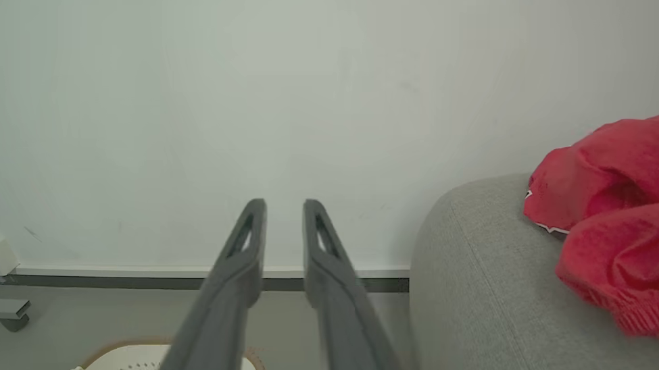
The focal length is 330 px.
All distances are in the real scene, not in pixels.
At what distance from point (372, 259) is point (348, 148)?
0.257 m

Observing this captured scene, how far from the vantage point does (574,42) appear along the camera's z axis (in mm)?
503

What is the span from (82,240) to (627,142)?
38.11 inches

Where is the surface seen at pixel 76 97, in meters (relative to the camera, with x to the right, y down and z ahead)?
(-0.479, -0.167, 0.569)

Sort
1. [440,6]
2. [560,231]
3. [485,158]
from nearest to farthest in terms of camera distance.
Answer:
[560,231], [440,6], [485,158]

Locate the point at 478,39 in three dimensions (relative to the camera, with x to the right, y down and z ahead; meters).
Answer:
(0.215, -0.212, 0.507)

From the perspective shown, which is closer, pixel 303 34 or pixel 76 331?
pixel 303 34

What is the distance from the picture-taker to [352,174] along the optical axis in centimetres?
62.0

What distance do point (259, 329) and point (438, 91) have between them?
56.8 cm

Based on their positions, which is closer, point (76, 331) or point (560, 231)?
point (560, 231)

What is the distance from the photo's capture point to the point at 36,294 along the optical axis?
0.783 m

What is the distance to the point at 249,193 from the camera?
25.54 inches

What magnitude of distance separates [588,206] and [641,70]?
38.0 cm

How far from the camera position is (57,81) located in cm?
55.6

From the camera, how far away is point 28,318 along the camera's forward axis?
70.4cm

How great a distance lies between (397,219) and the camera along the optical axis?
2.166ft

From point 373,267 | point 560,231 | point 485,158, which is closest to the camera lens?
point 560,231

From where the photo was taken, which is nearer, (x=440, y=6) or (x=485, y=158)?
(x=440, y=6)

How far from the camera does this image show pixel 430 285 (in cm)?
41.2

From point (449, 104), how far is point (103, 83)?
1.986 ft

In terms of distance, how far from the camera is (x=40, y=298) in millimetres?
767

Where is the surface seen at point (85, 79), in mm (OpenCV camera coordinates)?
(-447, -196, 553)

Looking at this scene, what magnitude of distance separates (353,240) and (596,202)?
0.448 metres
